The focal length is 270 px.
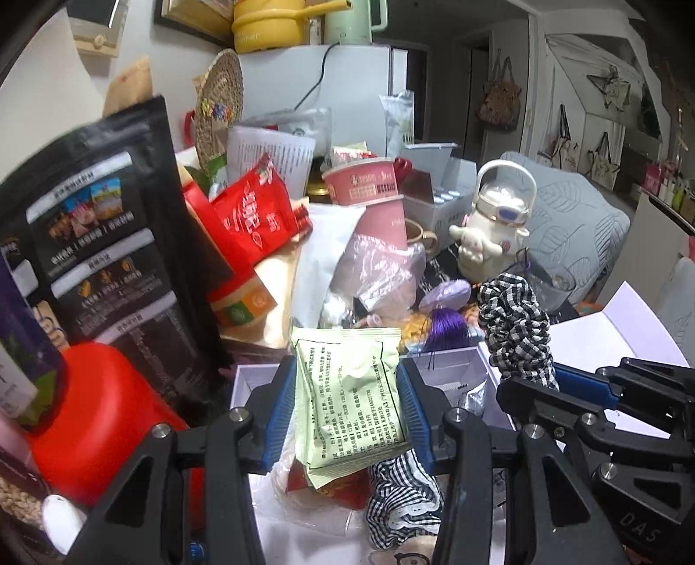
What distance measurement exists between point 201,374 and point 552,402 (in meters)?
0.251

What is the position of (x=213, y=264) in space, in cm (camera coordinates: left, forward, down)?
(9.7, 17.9, -1.4)

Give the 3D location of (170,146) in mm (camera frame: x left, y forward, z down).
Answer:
(114, 131, -90)

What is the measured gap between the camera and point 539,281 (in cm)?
23.8

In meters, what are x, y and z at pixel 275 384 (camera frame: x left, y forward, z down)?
(0.026, 0.091, 0.037)

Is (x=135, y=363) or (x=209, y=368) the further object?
(x=209, y=368)

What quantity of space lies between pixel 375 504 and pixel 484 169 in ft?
1.308

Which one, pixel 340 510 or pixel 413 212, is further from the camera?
pixel 413 212

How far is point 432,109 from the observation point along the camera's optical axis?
2869 mm

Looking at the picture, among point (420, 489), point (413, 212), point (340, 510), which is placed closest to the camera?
point (420, 489)

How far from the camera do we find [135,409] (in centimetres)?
9.1

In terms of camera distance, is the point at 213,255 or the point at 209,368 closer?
the point at 213,255

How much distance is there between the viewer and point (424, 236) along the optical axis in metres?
0.392

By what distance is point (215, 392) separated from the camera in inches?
8.92

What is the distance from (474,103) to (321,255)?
9.846 feet

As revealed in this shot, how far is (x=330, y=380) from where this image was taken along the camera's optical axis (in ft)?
0.354

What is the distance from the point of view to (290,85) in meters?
0.616

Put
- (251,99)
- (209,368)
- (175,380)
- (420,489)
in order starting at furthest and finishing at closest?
(251,99) → (209,368) → (175,380) → (420,489)

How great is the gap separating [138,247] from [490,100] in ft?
7.664

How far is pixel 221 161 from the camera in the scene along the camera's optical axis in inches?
14.93

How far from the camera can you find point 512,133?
1.507 metres

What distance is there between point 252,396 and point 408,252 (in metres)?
0.207

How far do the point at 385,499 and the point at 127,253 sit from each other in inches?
9.03
